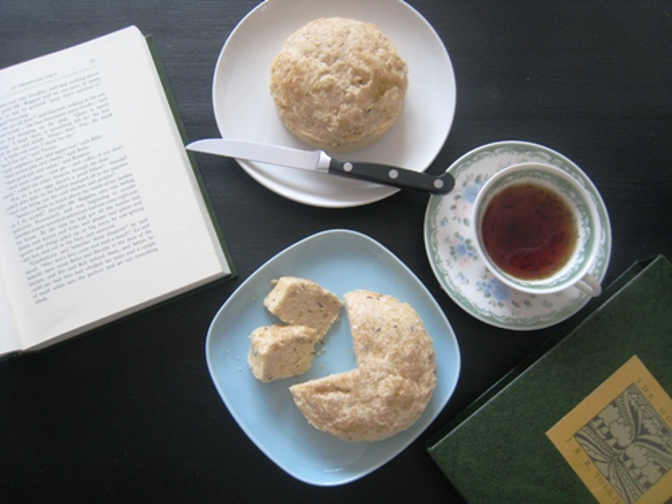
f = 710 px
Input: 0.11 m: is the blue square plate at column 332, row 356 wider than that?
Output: Yes.
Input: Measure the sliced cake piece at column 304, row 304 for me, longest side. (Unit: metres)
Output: 0.055 m.
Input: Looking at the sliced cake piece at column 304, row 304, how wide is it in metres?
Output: 0.036 m.
